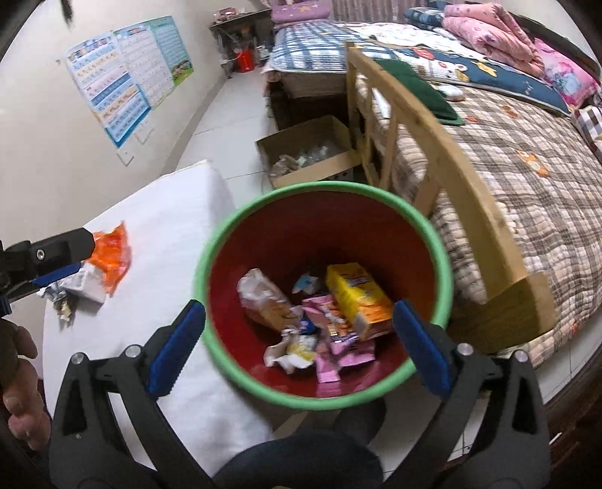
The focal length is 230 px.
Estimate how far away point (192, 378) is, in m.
0.191
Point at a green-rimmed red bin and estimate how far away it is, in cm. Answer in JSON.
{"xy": [437, 245], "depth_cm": 18.7}
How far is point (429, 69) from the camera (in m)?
0.565
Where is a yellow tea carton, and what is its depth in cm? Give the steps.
Pixel: (356, 298)
Opposite edges: (339, 310), (380, 286)
Apparent size = √((380 - 339)² + (310 - 286)²) = 48 px
Actual size ≈ 6.9 cm
Distance from the camera = focal length × actual size / apparent size = 230 × 6.9 / 48 = 33.1 cm
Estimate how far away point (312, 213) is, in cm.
29.8
